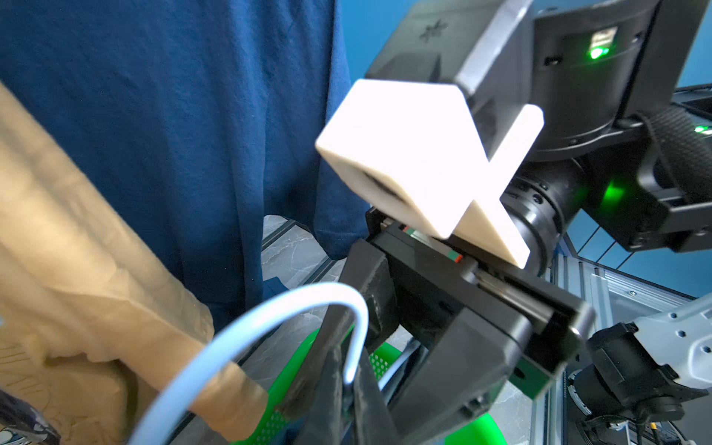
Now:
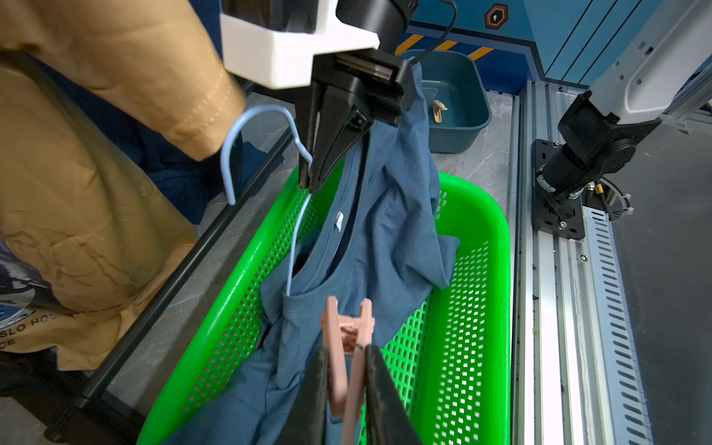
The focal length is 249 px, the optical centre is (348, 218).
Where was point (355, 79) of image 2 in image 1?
moved
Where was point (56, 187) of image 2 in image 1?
[92, 393]
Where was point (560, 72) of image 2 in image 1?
[593, 255]
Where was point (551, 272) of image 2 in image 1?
out of view
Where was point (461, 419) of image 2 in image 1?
out of view
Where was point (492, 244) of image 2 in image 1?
out of view
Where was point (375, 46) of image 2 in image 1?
moved
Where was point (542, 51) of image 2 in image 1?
[570, 232]
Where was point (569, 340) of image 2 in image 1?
out of view
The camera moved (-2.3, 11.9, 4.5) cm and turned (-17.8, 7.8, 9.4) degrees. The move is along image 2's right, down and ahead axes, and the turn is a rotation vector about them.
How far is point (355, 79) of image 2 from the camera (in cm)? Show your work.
In image 1: it moved, so can't triangulate
Estimated depth ≈ 16.1 cm
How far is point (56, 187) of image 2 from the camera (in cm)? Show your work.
In image 1: (92, 393)
Lens distortion: small, but non-square pixels can throw off triangulation
Estimated depth ≈ 16.0 cm
